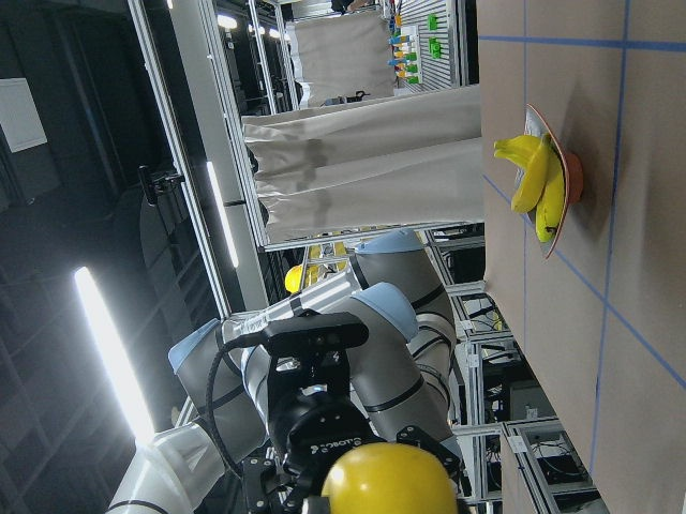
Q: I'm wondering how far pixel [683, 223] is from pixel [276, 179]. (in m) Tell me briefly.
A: Going straight from pixel [276, 179] to pixel [683, 223] covers 1.679 m.
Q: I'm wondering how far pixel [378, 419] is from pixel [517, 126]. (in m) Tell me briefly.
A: Going straight from pixel [517, 126] to pixel [378, 419] covers 0.914 m.
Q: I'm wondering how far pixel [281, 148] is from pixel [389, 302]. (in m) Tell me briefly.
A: Going straight from pixel [389, 302] to pixel [281, 148] covers 1.647 m.
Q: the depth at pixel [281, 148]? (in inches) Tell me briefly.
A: The camera sees pixel [281, 148] at a depth of 80.0 in.
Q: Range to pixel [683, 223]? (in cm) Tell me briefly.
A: The camera is separated from pixel [683, 223] by 58.6 cm.
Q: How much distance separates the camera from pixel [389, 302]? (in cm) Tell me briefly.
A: The range from the camera to pixel [389, 302] is 48.8 cm.
